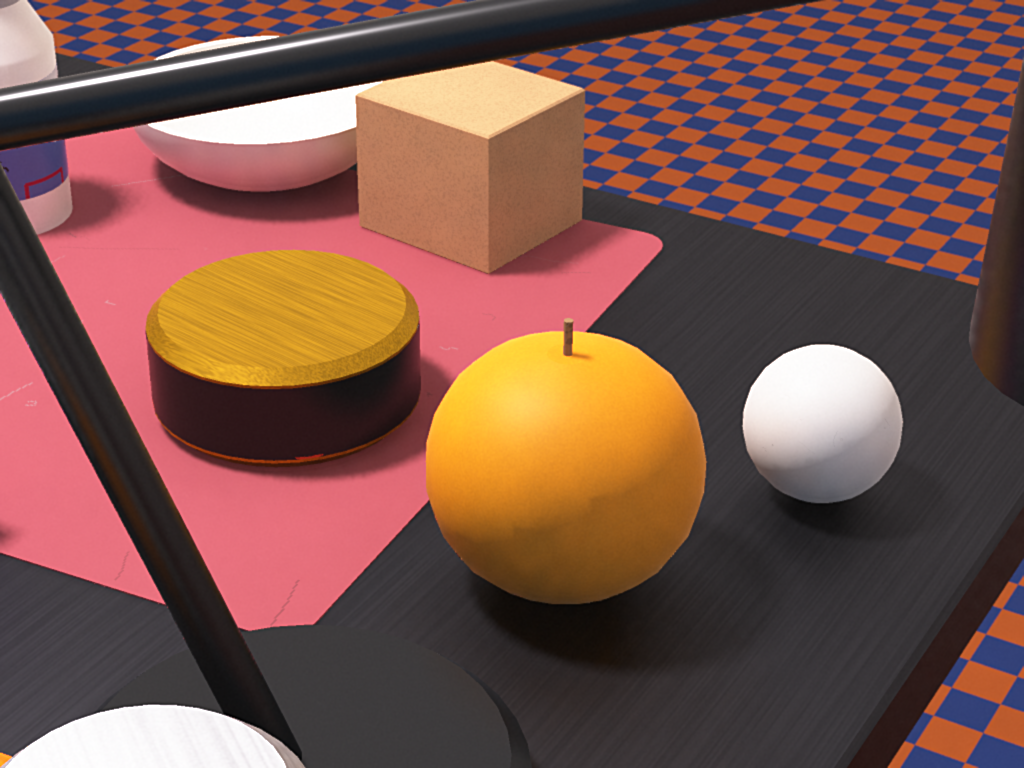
In this picture, how far from the camera is the box at pixel x=471, y=161?
=> 0.717 metres
Do you think the can at pixel x=284, y=357 or point x=44, y=222 is closer to the camera?
=> The can at pixel x=284, y=357
Please compute the straight-line distance between the can at pixel x=284, y=357 and the box at pixel x=471, y=161.
=> 0.136 metres
How far do you reckon point x=945, y=67 is from point x=348, y=602?
=> 2.231 metres
How far does the ball at pixel x=822, y=424 lie from the point of view of this shot?
=> 0.583 metres
